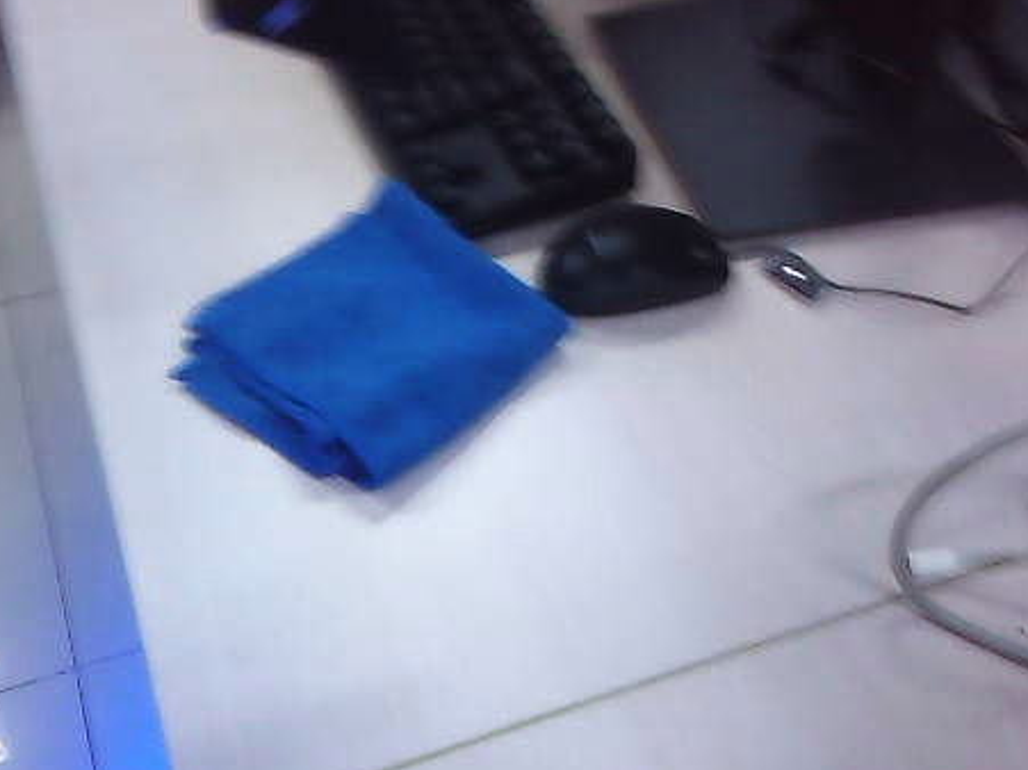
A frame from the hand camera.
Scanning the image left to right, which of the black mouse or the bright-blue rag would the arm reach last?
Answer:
The black mouse
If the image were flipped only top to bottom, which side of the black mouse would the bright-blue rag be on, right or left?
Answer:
Left
